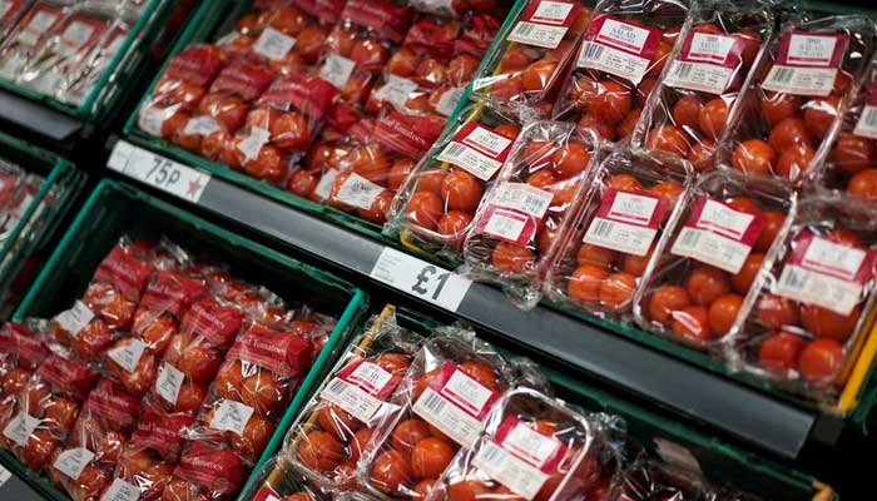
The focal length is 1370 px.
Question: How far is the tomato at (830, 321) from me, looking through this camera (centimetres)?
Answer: 118.8 centimetres, roughly.

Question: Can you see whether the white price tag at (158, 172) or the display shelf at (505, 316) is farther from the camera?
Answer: The white price tag, by depth.

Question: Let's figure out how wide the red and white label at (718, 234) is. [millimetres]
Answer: Something like 77 millimetres.

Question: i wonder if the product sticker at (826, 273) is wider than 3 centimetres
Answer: Yes

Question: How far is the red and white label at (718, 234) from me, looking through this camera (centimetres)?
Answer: The depth is 125.5 centimetres.

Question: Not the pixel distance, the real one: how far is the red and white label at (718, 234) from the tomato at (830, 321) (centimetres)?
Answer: Somewhere around 13.1 centimetres.

